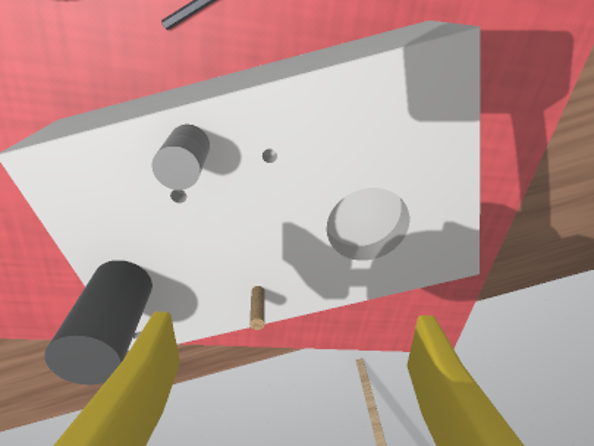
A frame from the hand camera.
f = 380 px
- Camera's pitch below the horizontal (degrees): 60
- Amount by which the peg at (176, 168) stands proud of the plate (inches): 1
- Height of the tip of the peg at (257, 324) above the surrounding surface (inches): 1
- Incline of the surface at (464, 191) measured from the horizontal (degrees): 0
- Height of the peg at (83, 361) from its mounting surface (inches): 2
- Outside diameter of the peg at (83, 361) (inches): 1
